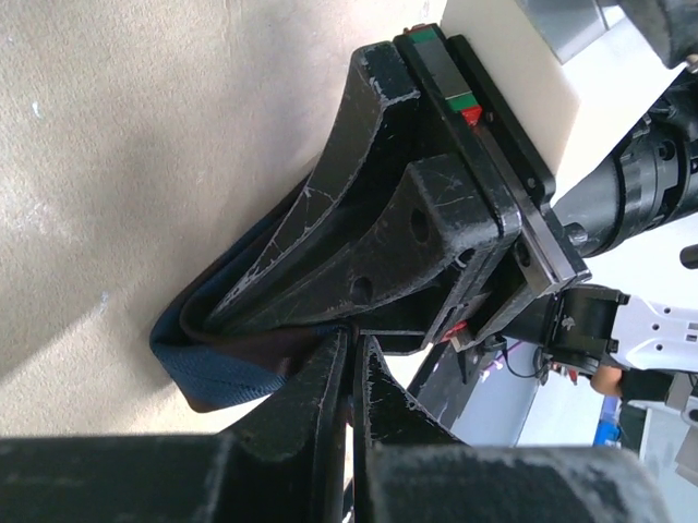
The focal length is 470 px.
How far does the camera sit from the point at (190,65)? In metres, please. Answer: About 0.161 metres
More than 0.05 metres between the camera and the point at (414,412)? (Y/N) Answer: Y
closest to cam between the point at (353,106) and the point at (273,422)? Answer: The point at (273,422)
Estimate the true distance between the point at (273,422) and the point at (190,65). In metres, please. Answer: About 0.131 metres
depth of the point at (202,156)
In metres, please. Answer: About 0.174 metres
